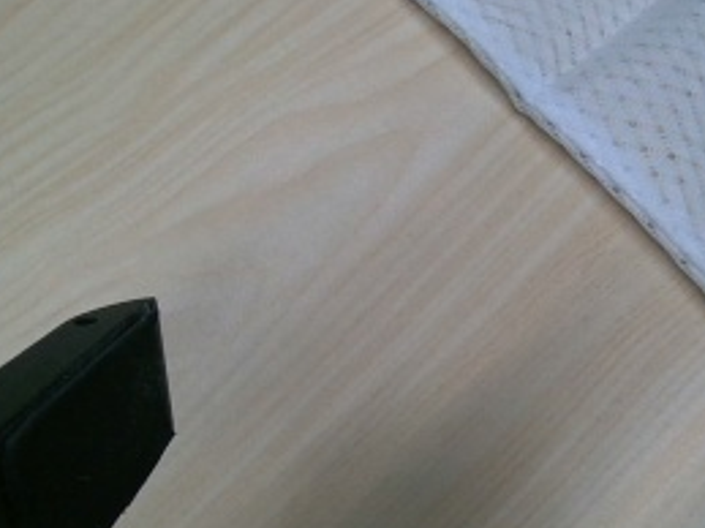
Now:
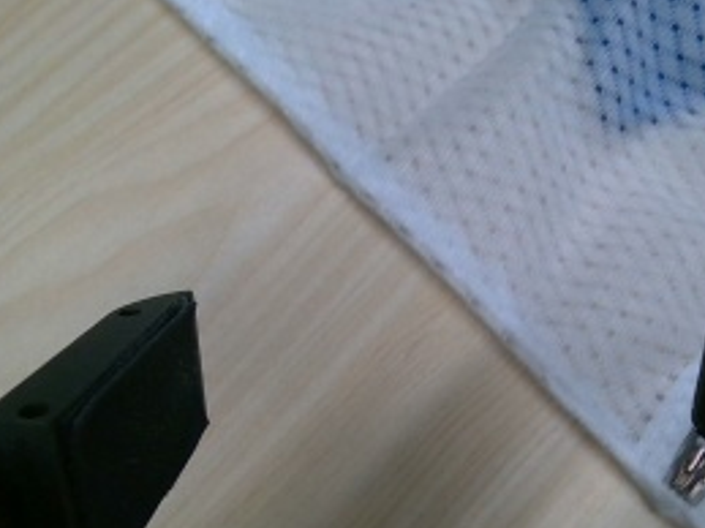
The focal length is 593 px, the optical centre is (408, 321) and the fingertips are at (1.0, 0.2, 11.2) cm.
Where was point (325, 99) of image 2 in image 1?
[508, 33]
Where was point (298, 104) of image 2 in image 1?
[483, 37]
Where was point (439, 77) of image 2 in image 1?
[614, 18]
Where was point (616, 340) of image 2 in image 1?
out of view
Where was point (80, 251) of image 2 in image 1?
[281, 162]
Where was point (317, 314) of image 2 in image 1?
[499, 229]
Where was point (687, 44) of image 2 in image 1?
out of view
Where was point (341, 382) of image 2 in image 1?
[523, 290]
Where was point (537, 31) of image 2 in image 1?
out of view
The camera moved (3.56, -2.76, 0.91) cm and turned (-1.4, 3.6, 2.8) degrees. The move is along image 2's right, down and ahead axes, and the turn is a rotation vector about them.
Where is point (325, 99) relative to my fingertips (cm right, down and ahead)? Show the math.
Match in image 1: (508, 33)
Lens distortion: small
Corrected for the turn = (508, 33) rotated by (1.4, -3.6, -2.8) degrees = (456, 14)
Disparity in x = 456 - 325 = 131 px
Pixels from centre = 456 - 408 = 48 px
Depth = (focal length × move right - pixels from centre × move ahead) / disparity = (593 × 3.56 - 48 × 0.91) / 131 = (2111.08 - 43.68) / 131 = 2067.4 / 131 = 15.8 cm
Right of the camera = (x - centre x) × depth / focal length = (325 - 408) × 15.8 / 593 = -2.2 cm
Down from the camera = (y - centre y) × depth / focal length = (99 - 321) × 15.8 / 593 = -5.9 cm
Offset = (right, down, depth) - fingertips = (-2.2, -5.9, 15.8) - (1.0, 0.2, 11.2) = (-3.2, -6.1, 4.6) cm
Between the fingers? no
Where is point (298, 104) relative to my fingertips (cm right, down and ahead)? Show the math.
Match in image 1: (483, 37)
Lens distortion: small
Corrected for the turn = (483, 37) rotated by (1.4, -3.6, -2.8) degrees = (432, 18)
Disparity in x = 432 - 298 = 134 px
Pixels from centre = 432 - 408 = 24 px
Depth = (focal length × move right - pixels from centre × move ahead) / disparity = (593 × 3.56 - 24 × 0.91) / 134 = (2111.08 - 21.84) / 134 = 2089.24 / 134 = 15.6 cm
Right of the camera = (x - centre x) × depth / focal length = (298 - 408) × 15.6 / 593 = -2.9 cm
Down from the camera = (y - centre y) × depth / focal length = (104 - 321) × 15.6 / 593 = -5.7 cm
Offset = (right, down, depth) - fingertips = (-2.9, -5.7, 15.6) - (1.0, 0.2, 11.2) = (-3.9, -5.9, 4.4) cm
Between the fingers? no
